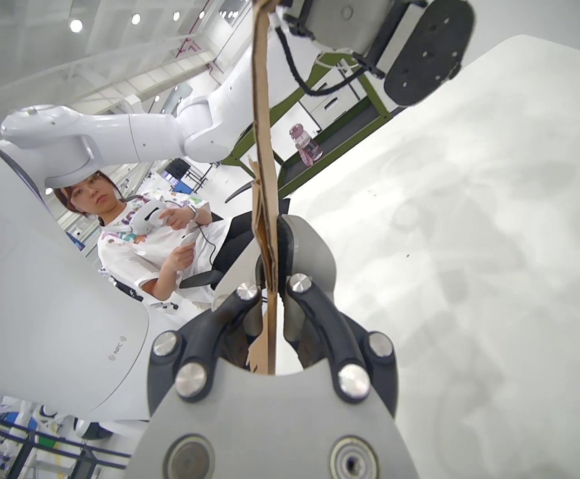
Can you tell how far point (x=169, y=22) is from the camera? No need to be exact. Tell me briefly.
Around 183 in.
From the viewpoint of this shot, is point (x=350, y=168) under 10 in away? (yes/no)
No
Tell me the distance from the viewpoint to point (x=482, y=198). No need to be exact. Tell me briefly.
Roughly 10 in from the viewpoint.
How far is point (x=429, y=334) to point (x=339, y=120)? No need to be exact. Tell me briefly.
Estimated: 42 in.
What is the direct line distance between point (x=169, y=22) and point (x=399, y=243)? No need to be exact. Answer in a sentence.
My estimate is 276 in.
